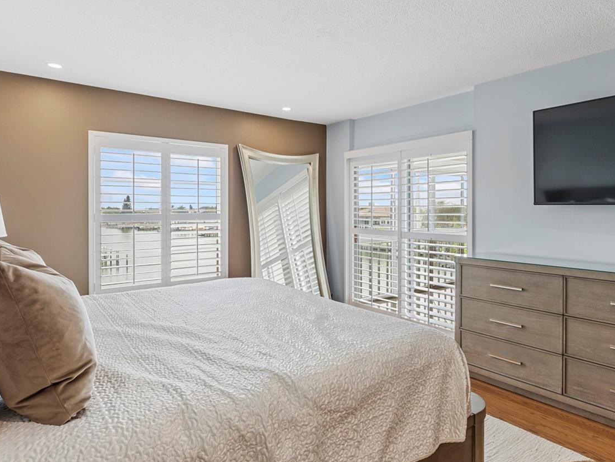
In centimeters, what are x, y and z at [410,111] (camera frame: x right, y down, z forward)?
(108, -125, 429)

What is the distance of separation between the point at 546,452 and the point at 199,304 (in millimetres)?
2036

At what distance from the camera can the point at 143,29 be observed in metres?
2.47

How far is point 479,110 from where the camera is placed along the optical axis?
3.52m

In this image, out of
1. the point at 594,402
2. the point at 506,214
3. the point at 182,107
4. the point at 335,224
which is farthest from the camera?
the point at 335,224

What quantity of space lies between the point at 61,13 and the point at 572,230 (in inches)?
138

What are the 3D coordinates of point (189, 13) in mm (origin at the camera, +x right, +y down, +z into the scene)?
(-634, -1179, 2256)

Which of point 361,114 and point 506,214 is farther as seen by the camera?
point 361,114

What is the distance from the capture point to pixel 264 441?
1194mm

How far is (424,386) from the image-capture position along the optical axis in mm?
1609

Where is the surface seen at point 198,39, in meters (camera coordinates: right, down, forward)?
(-0.68, -1.20, 2.61)

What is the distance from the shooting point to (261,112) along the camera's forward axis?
457cm

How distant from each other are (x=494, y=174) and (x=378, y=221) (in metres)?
1.47

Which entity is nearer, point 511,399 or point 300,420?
point 300,420

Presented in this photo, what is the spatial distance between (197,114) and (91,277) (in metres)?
1.80

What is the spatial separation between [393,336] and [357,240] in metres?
3.28

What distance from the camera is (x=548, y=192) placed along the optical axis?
299 cm

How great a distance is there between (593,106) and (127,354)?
3.07 meters

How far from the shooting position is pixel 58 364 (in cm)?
110

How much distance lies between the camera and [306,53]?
9.23 ft

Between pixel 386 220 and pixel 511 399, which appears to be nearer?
pixel 511 399

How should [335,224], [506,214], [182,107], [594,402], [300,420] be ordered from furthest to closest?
1. [335,224]
2. [182,107]
3. [506,214]
4. [594,402]
5. [300,420]

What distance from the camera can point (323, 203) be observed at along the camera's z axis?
5.30 m
